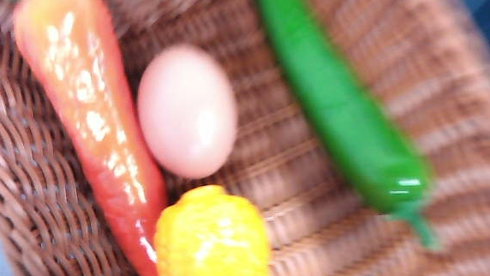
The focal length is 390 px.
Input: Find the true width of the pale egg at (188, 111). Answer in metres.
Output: approx. 0.043 metres
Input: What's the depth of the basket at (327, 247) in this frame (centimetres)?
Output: approx. 19.6 centimetres
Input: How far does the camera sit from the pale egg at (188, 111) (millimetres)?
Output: approx. 167 millimetres
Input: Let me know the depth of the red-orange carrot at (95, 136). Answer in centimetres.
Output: approx. 16.4 centimetres
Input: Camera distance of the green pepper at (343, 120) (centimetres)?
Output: approx. 17.6 centimetres
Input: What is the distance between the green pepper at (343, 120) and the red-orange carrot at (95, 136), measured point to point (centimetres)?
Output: approx. 10.8 centimetres
